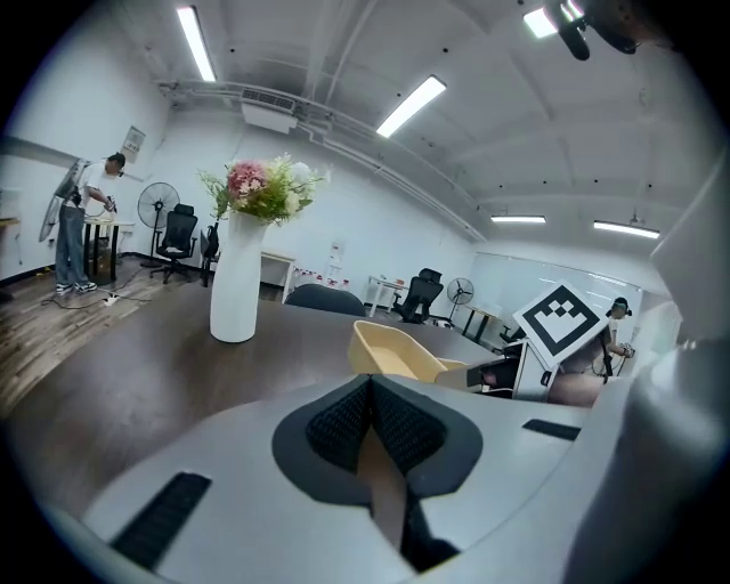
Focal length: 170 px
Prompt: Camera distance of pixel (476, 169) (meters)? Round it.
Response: I'd estimate 2.84 meters.

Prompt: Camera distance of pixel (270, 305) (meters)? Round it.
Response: I'd estimate 0.49 meters.

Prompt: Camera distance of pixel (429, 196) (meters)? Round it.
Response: I'd estimate 3.07 meters.

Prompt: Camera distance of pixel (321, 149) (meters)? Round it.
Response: I'd estimate 2.61 meters.

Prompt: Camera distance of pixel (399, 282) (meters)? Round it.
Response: I'd estimate 3.37 meters.

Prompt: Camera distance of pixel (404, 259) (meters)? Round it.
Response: I'd estimate 3.78 meters.

